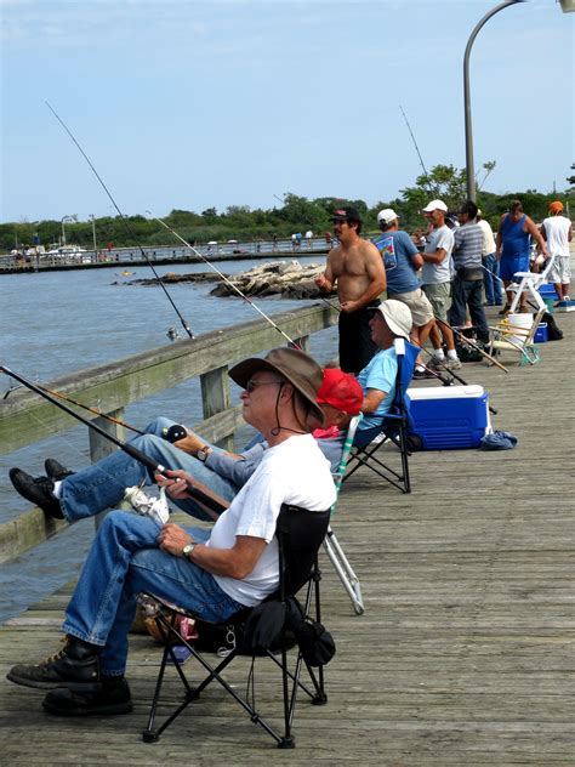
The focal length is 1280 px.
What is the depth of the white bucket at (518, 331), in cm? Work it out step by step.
Opposite edges: (520, 313), (520, 346)
True size ≈ 33.5 cm
Size in pixels = 346 − 313 = 33 px
Distance = focal length × true size ÷ size in pixels = 1280 × 33.5 ÷ 33 = 1299.4 cm
